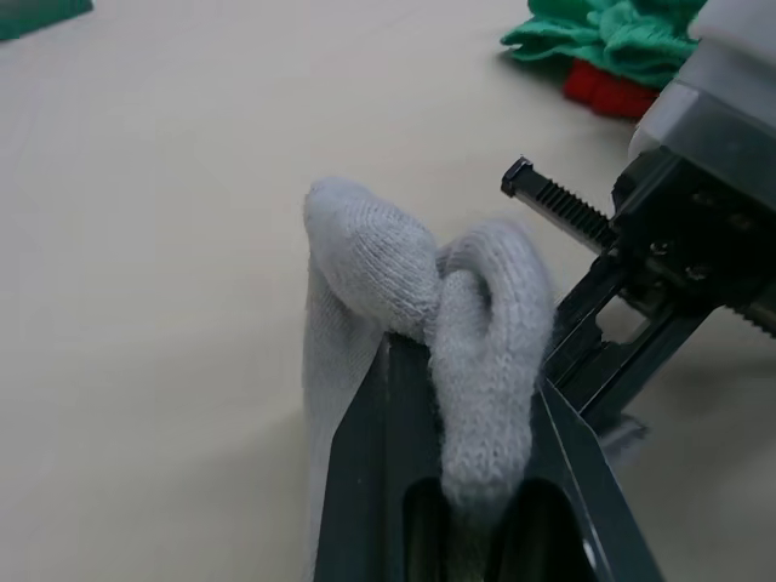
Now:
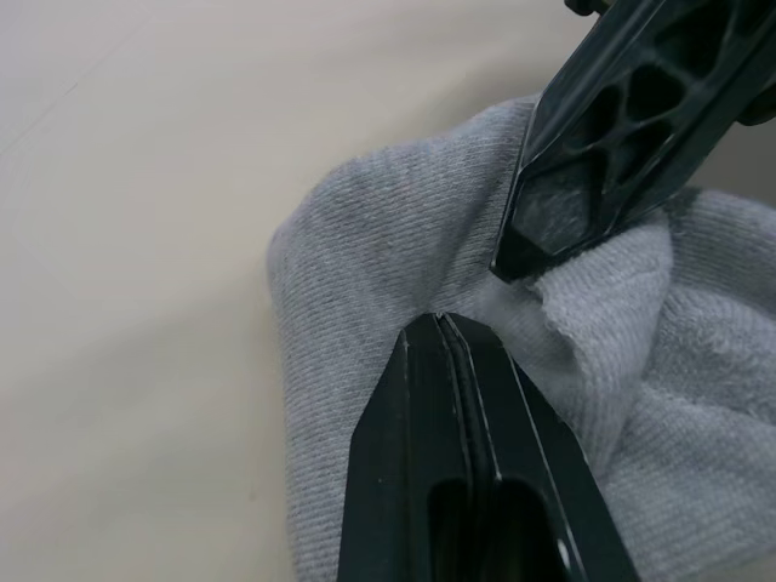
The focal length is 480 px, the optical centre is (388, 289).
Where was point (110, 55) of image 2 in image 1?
[210, 118]
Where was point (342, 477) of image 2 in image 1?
[316, 509]
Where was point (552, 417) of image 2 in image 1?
on the gripper
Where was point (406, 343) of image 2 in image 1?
on the gripper
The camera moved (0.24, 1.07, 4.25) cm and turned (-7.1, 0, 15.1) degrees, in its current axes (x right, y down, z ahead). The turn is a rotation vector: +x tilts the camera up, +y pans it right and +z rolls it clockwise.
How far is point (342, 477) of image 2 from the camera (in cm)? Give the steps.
Same point in image 1: (316, 509)
Lens distortion: small
With the camera's turn undone = (316, 509) rotated by (7.1, 0, -15.1) degrees = (369, 452)
Disparity in x = 369 - 342 = 27 px
Pixels from centre = 369 - 388 = -19 px
Depth = (focal length * move right - pixels from centre * move ahead) / disparity = (480 * 0.24 - (-19) * 4.25) / 27 = (115.2 - (-80.75)) / 27 = 195.95 / 27 = 7.3 cm
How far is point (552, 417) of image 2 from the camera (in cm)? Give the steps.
Same point in image 1: it moves with the camera, so can't triangulate
Depth ~ 6.3 cm
